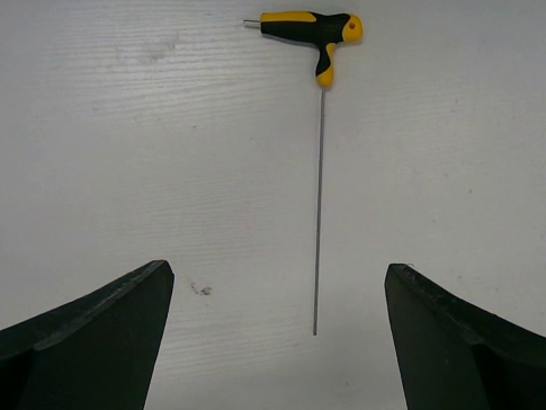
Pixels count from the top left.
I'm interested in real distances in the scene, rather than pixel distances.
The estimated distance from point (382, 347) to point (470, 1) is 0.291 metres.
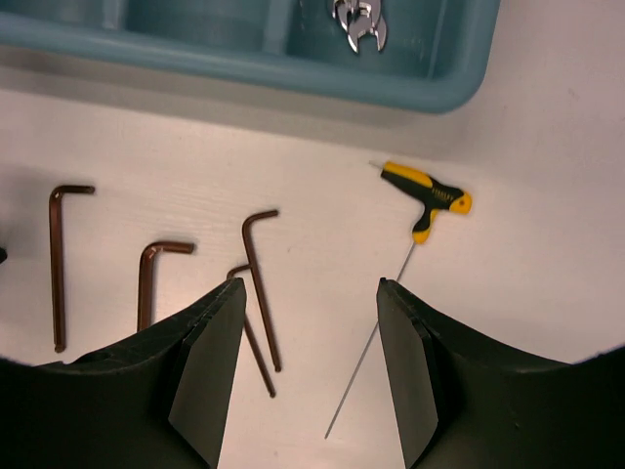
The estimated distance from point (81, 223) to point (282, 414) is 0.254 metres.
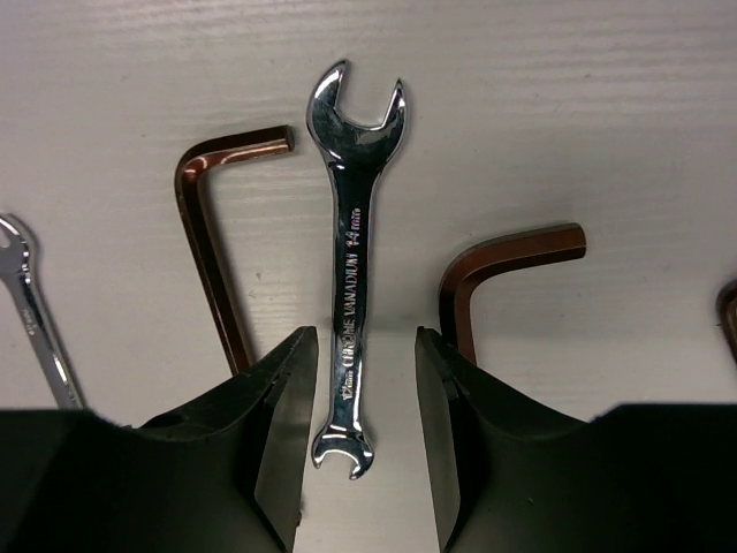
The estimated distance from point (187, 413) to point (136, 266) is 0.092 metres.
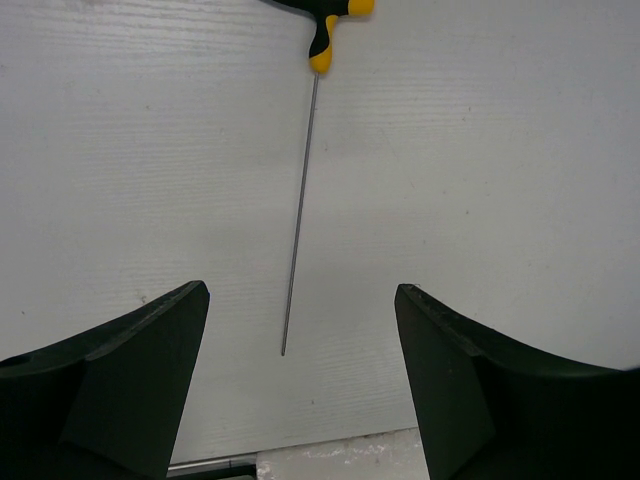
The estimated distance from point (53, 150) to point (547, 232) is 0.354 metres.
